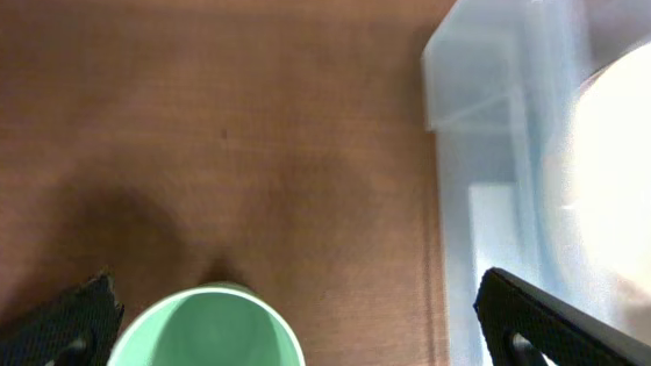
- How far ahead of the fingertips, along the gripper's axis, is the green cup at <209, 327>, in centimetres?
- 9.0 centimetres
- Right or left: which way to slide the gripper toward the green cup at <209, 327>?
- left
